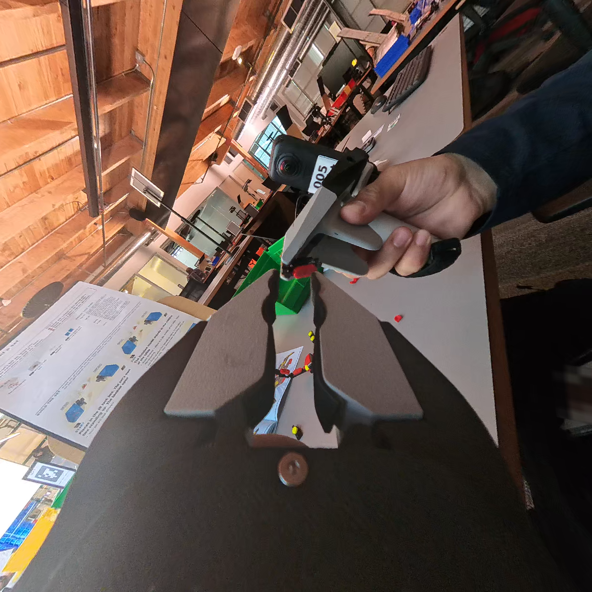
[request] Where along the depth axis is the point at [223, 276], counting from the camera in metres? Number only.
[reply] 2.05
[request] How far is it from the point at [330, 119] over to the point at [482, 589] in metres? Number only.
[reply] 4.98
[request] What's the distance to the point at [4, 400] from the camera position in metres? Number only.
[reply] 0.45
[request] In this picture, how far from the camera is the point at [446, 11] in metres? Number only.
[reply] 1.72
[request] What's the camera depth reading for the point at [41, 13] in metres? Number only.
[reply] 2.09
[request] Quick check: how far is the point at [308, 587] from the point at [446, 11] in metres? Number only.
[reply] 2.81
